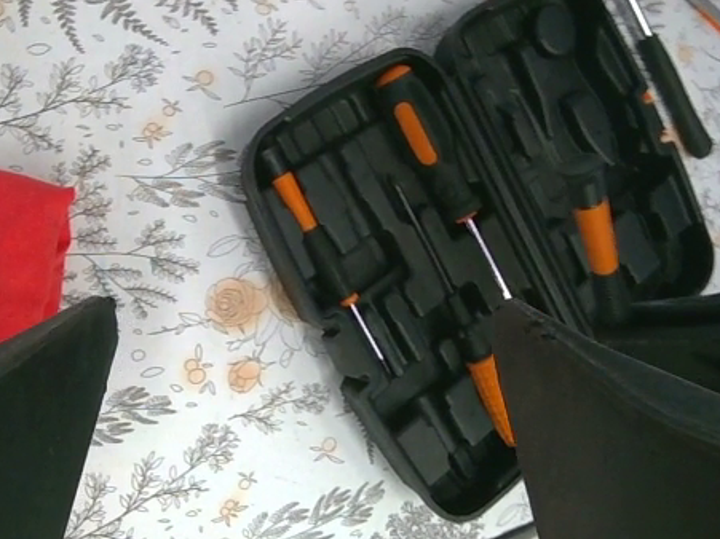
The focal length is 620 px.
Were the photo reflected across its horizontal midline, where would the tool case near column 534, row 78 end up, right or left?
right

For a grab at the centre of this view, which way would the grab be too far relative to the tool case near column 534, row 78, left or right?
left

